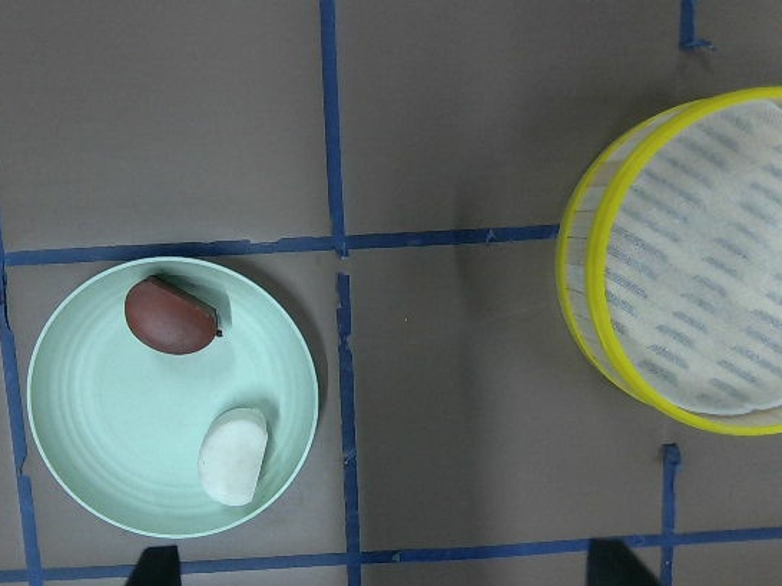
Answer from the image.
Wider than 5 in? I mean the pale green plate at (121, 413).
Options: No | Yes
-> Yes
